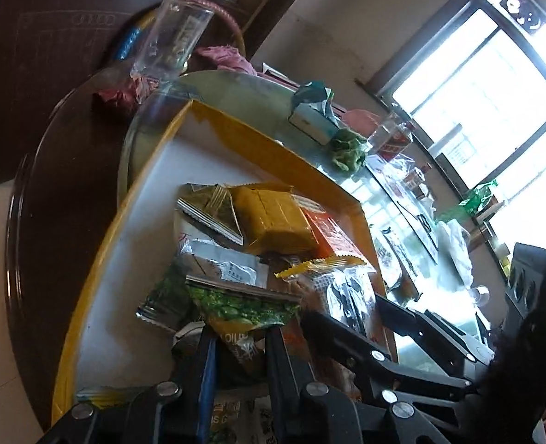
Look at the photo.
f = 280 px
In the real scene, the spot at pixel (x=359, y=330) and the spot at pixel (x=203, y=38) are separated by 158.4 centimeters, point to point.
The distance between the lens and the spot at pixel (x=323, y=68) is 168.7 centimeters.
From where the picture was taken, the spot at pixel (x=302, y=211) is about 26.3 centimeters away.
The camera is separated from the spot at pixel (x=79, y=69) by 84.8 centimeters.
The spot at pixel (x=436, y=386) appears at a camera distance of 10.3 centimeters.
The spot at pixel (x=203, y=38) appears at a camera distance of 126.9 centimeters.
